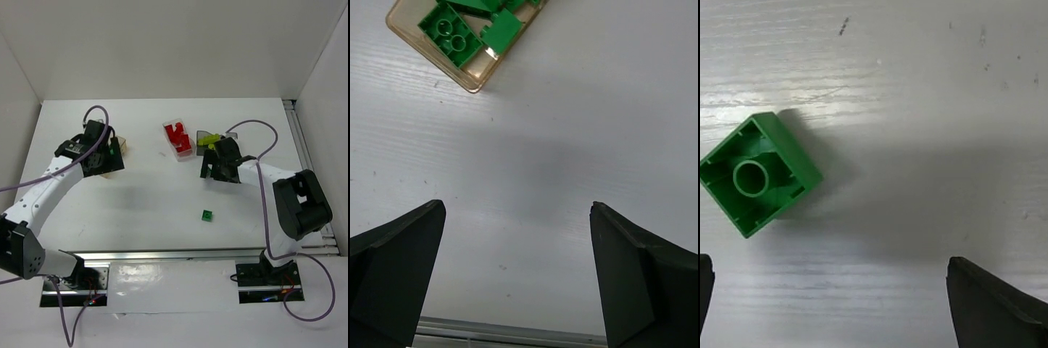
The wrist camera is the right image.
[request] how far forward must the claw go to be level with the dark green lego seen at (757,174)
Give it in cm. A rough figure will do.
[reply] 3 centimetres
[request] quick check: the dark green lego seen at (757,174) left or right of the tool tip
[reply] left
